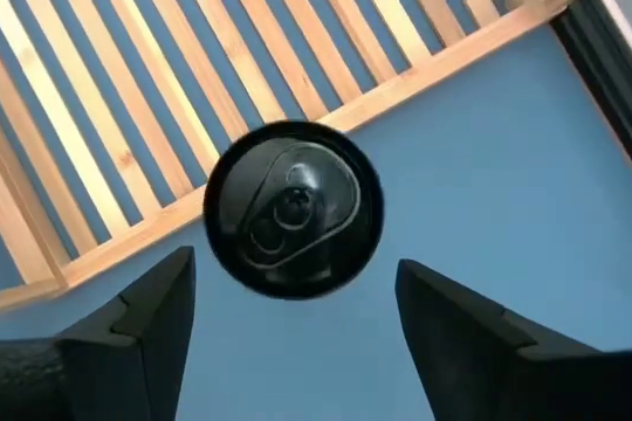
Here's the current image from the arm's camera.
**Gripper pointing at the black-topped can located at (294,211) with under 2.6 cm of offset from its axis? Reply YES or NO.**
YES

